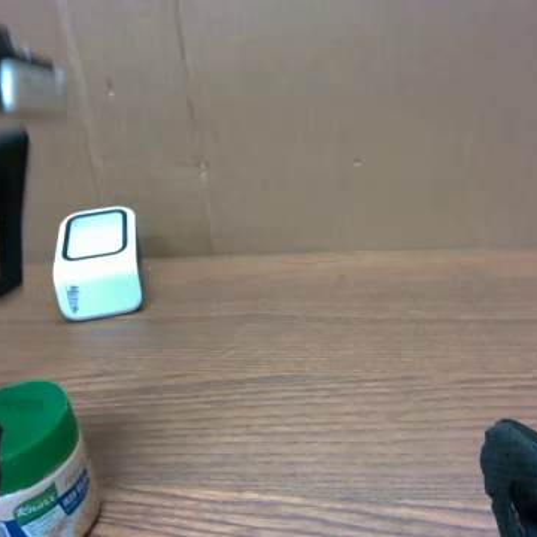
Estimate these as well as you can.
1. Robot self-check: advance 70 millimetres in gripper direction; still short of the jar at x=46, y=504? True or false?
true
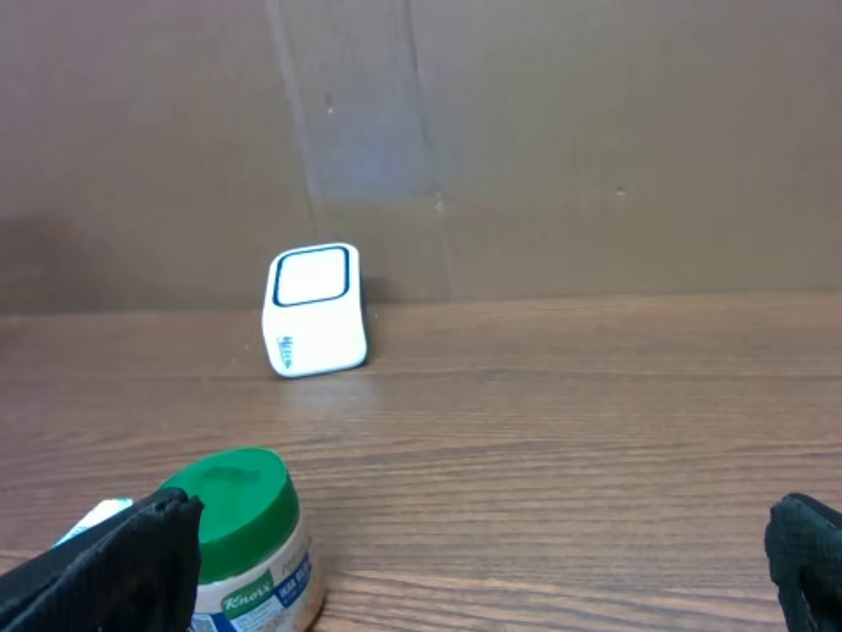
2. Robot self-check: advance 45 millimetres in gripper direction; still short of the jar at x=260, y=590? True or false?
true
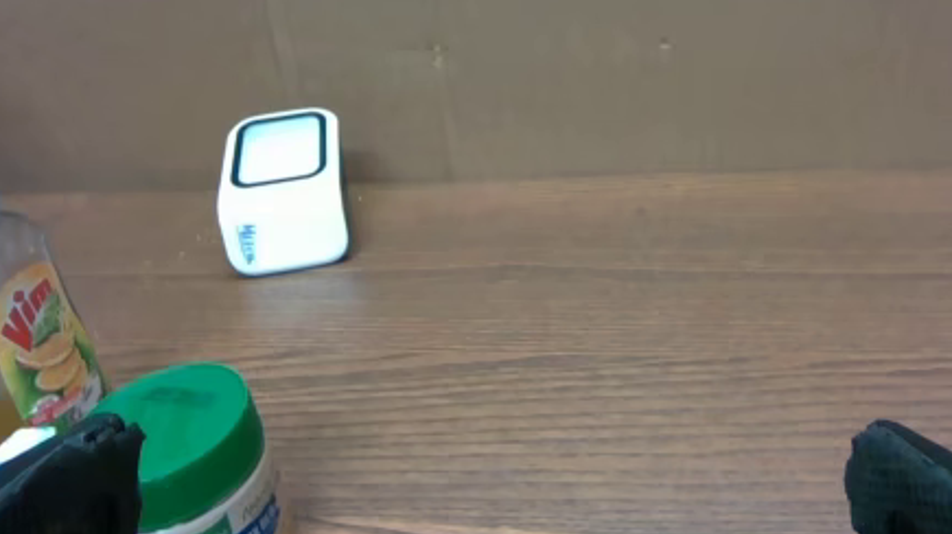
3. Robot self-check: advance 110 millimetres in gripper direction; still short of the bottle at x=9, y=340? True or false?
true
